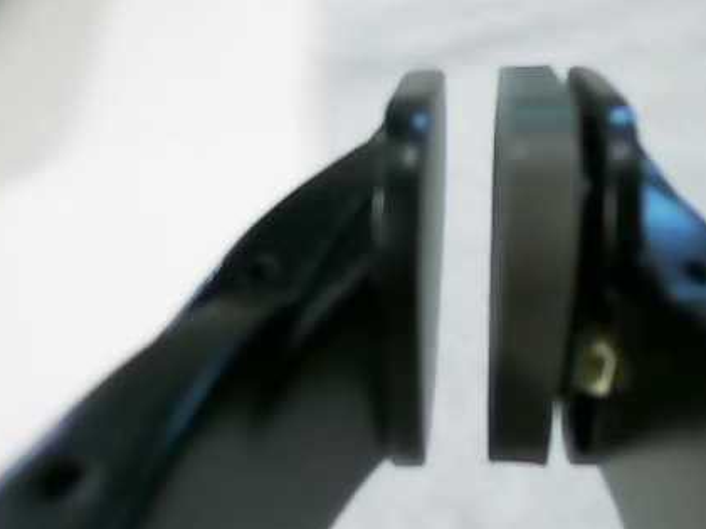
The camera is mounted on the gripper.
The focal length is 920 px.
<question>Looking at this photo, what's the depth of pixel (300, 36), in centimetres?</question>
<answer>It's 48.1 cm away.</answer>
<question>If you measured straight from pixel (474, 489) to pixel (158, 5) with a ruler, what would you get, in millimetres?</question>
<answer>About 357 mm, straight-line.</answer>
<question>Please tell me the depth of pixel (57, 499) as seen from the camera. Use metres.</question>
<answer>Estimated at 0.067 m.</answer>
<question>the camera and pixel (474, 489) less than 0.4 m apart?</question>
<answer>yep</answer>
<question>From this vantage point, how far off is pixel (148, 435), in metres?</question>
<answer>It's 0.070 m away.</answer>
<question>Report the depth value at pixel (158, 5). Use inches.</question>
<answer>Roughly 21.0 in.</answer>
